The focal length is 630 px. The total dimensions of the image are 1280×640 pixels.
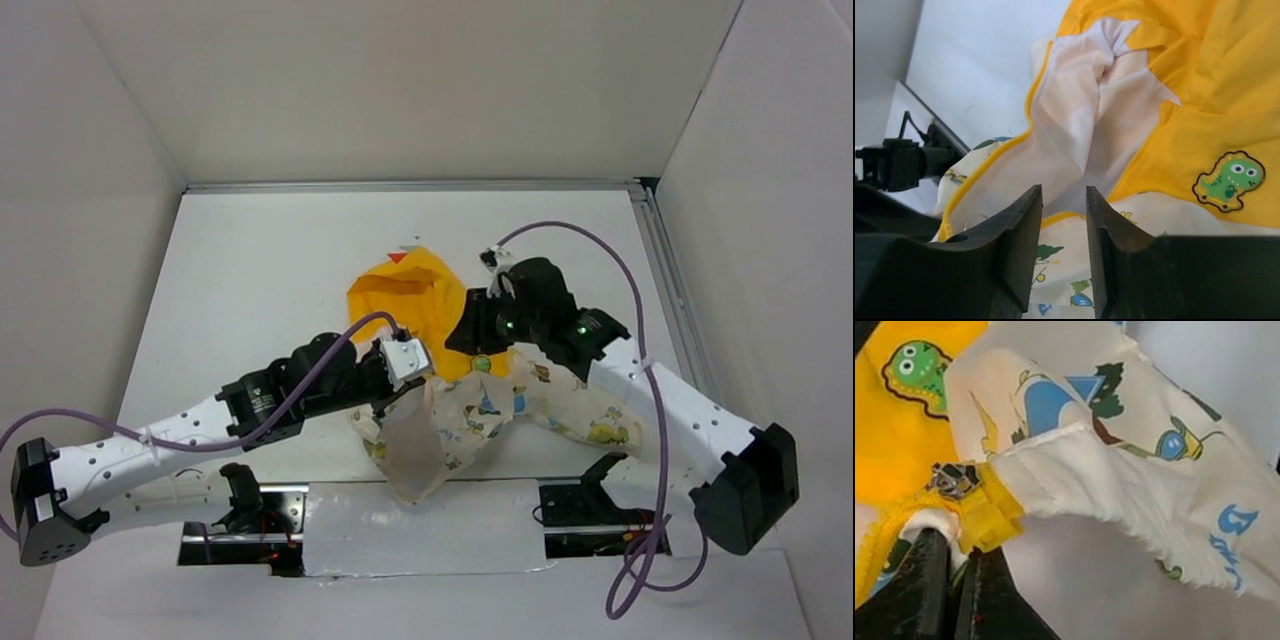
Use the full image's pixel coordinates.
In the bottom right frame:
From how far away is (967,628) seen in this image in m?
0.090

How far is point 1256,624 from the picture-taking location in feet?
1.104

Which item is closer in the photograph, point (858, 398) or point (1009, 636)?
point (1009, 636)

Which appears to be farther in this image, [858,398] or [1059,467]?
[858,398]

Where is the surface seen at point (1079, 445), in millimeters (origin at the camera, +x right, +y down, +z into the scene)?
(2, -9, 159)

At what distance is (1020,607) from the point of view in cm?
9.9

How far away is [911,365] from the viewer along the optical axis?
1.219 feet

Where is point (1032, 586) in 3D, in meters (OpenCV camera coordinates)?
(-0.020, 0.059, 0.355)

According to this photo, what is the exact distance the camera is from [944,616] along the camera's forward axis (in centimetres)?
10.8

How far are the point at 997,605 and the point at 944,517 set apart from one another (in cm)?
4.2

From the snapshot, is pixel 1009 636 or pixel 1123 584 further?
pixel 1123 584

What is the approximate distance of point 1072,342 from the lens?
1.100 feet

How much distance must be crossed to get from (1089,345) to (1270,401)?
0.397 ft

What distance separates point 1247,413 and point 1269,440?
0.067 ft

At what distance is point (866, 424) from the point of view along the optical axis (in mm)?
355

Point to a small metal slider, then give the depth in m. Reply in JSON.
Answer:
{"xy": [952, 480], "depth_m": 0.143}

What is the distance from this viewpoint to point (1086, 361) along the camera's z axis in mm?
331
